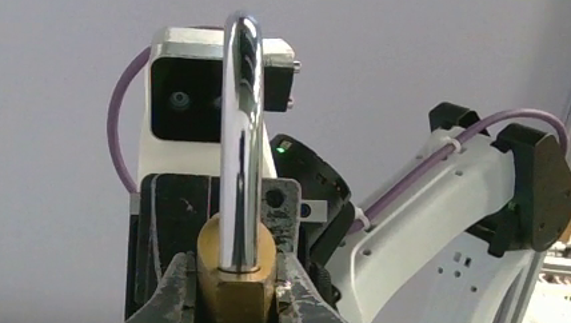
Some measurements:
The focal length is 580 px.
What's the distance from my viewpoint to the point at [272, 212], in metres? No need to be exact. Digits only.
0.21
If I'm looking through this camera, how far away is the point at [566, 15], in metres? No need to be exact. Digits only.
0.78
The point at [295, 159] closer than the point at [234, 130]?
No
